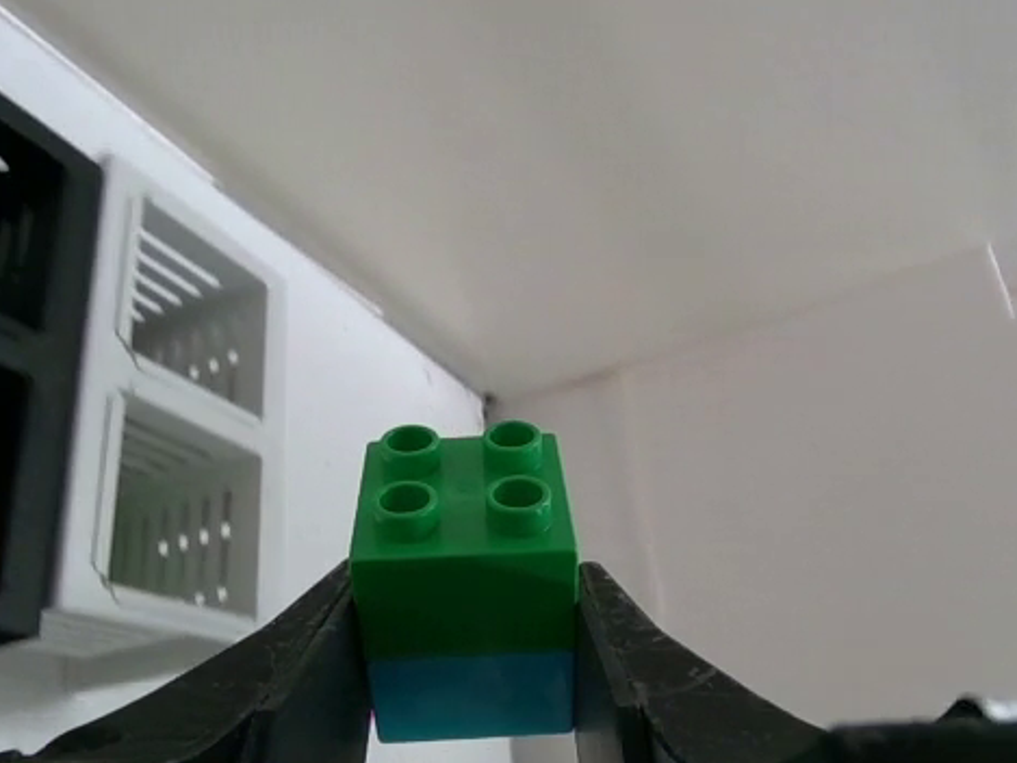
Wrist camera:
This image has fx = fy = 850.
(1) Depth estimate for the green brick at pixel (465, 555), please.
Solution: Approximately 4.5 inches.
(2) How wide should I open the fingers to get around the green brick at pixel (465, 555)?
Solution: Maybe 1.2 inches.
